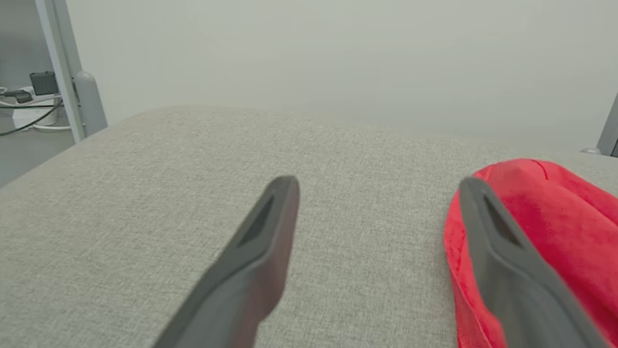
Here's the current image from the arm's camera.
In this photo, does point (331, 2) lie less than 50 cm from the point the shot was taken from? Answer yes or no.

No

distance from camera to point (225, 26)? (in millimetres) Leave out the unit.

745

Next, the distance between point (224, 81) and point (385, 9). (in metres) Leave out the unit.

0.330

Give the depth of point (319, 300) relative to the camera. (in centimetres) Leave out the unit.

23.2

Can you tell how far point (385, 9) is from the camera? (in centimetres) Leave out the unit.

63.8

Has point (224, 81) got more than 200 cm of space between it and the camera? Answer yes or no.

No

